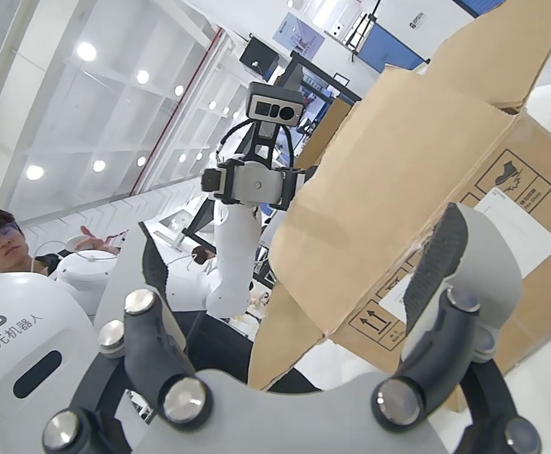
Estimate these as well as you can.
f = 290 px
Please report the distance between the lens and the spot at (262, 137).
Answer:
371 mm.
I need the actual distance from the spot at (352, 167) to the spot at (262, 137), not the on-screen one.
Answer:
137 mm.
depth of the spot at (487, 373)
Answer:
77 mm.
